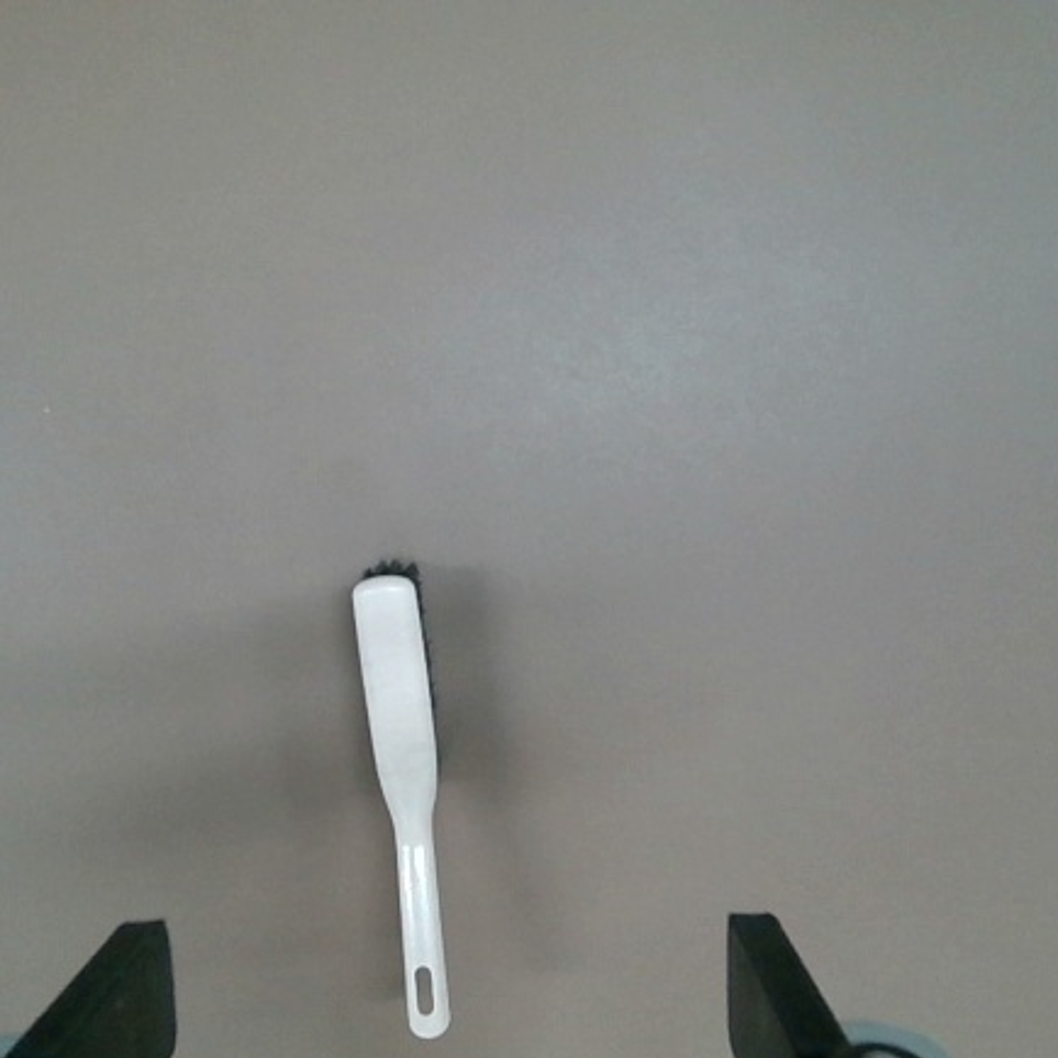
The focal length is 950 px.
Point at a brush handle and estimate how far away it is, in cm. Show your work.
Location: (418, 854)
Edge pixels: (413, 831), (430, 1037)
Span in pixels = sqrt((430 - 413)^2 + (1037 - 831)^2) = 207 px
Real span ≈ 12.1 cm
Distance = focal length * real span / span in pixels = 950 * 12.1 / 207 = 55.5 cm
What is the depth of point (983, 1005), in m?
0.647
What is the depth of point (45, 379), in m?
0.591
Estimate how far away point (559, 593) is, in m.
0.609
